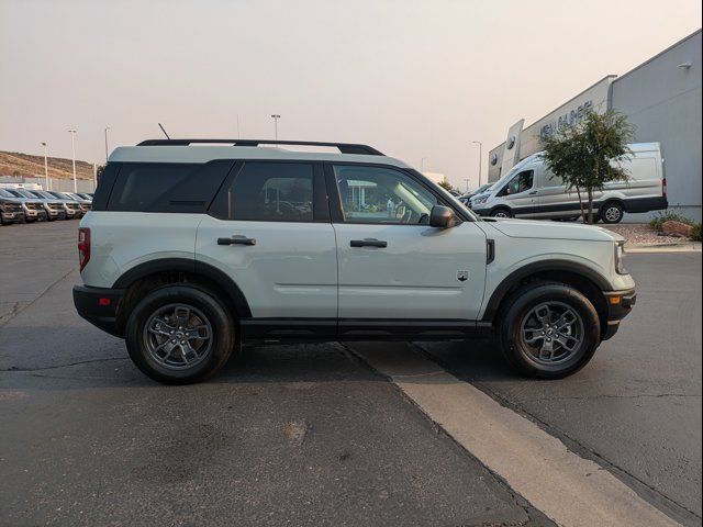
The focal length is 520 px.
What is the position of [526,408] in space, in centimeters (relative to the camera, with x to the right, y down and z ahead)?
(133, 110, 391)

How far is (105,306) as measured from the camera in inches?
168

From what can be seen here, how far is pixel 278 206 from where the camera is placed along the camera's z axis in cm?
437

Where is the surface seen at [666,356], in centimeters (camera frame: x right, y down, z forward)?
(311, 92, 509)

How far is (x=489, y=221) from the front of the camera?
15.0 feet

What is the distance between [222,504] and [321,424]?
3.40 ft

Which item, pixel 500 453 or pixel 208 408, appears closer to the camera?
pixel 500 453

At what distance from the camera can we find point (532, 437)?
3.46 meters

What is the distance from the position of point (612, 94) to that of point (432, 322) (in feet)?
83.0

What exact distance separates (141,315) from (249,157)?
1.60 metres

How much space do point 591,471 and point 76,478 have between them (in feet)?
9.81

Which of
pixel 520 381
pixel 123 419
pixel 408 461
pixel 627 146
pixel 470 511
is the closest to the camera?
pixel 470 511

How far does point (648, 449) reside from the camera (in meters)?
3.25

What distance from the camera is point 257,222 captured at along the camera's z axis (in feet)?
14.1

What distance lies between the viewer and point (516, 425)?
3635mm

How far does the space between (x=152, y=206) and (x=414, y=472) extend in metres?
2.93

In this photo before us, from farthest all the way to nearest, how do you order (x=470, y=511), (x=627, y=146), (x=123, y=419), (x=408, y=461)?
(x=627, y=146), (x=123, y=419), (x=408, y=461), (x=470, y=511)

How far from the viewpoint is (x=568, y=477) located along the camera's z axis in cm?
297

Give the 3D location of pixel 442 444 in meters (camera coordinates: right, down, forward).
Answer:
(0.59, 1.18, 3.37)

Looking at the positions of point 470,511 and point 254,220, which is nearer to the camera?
point 470,511

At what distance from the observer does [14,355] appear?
5.27 metres

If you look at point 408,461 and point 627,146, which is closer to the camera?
point 408,461

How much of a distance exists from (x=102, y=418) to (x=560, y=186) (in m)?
17.2
